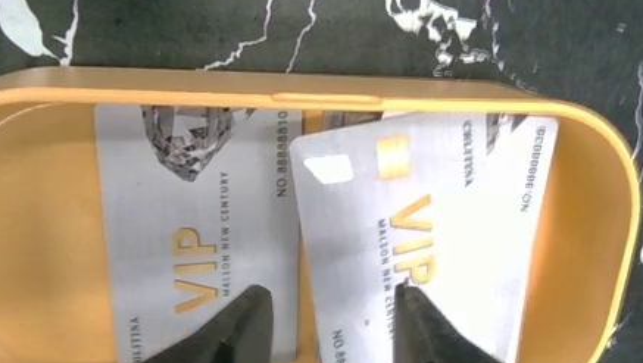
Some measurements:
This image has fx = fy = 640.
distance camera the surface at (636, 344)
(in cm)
Roughly 25.2 centimeters
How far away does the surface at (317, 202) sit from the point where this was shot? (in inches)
Roughly 6.5 inches
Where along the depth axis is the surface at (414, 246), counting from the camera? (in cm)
Roughly 17.6 centimeters
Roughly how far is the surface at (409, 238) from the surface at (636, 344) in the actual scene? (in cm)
Roughly 14.1 centimeters
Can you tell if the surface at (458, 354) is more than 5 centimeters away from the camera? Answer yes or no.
Yes
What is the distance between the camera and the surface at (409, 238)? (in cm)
Roughly 17.5 centimeters
